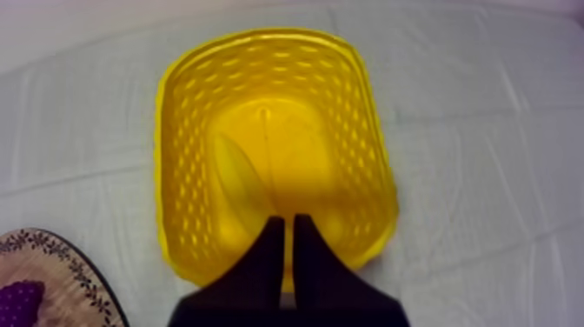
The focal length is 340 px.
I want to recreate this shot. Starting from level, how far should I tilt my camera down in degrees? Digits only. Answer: 73
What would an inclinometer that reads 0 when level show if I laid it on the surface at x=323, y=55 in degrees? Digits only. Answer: 79
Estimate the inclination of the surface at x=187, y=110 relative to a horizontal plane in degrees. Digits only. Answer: 80
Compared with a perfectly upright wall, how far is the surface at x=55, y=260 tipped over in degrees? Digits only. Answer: 83
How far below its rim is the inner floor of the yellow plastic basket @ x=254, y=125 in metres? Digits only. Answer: 0.106
